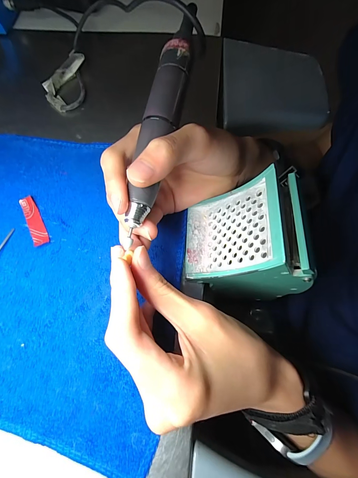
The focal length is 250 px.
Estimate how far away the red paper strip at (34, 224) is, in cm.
24.5
